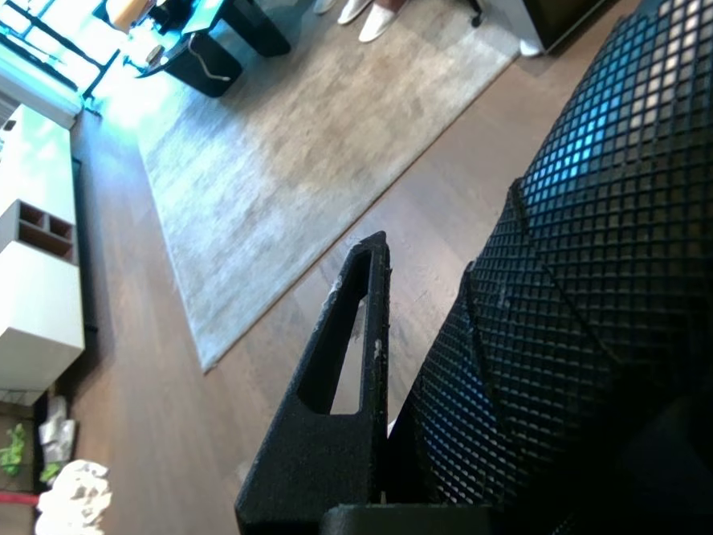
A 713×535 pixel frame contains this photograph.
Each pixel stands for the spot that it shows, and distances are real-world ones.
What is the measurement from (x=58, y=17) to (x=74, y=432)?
11.085 ft

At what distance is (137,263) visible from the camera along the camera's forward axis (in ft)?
8.840

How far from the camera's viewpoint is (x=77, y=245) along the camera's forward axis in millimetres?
3027

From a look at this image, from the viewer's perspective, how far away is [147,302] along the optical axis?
2.472 meters

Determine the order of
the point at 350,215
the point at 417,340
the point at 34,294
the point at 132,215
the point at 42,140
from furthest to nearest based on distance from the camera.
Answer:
1. the point at 42,140
2. the point at 132,215
3. the point at 34,294
4. the point at 350,215
5. the point at 417,340

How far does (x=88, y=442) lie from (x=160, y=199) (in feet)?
4.037

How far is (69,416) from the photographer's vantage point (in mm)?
2483

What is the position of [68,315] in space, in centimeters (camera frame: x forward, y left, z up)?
(254.9, 134.1, -22.5)

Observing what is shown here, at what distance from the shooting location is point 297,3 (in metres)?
2.838

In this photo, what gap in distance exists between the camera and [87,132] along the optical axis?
13.275ft

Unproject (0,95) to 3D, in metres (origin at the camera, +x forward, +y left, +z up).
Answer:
(3.955, 2.532, 1.231)

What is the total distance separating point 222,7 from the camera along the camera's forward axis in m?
2.252

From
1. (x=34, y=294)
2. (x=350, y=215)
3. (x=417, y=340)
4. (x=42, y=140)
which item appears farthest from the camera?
(x=42, y=140)

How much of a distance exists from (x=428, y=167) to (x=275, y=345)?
0.803 metres

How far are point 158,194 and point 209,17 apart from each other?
1.020 meters

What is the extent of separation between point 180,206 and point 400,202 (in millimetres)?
1376

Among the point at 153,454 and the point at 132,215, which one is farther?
the point at 132,215

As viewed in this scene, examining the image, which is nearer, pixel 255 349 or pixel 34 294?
pixel 255 349

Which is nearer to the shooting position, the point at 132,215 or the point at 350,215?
the point at 350,215

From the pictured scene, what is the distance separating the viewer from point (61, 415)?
2462 millimetres

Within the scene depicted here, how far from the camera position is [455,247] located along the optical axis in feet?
4.981

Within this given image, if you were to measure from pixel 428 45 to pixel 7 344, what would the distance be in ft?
6.987

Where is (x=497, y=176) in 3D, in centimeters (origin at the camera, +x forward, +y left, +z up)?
(153.8, -42.7, 27.5)
